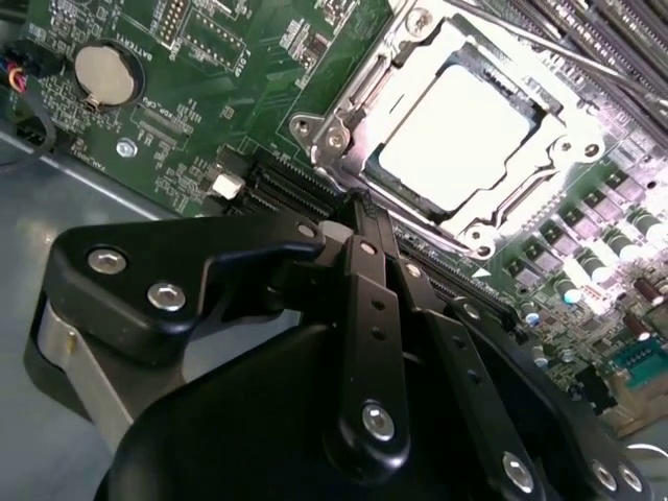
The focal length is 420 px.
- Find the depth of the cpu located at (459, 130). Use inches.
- about 5.8 in
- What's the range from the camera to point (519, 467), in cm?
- about 6.7 cm
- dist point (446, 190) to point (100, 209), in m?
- about 0.134 m
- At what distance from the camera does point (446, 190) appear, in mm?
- about 159 mm
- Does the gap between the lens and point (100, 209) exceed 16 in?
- no
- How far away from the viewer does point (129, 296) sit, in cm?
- about 6.9 cm
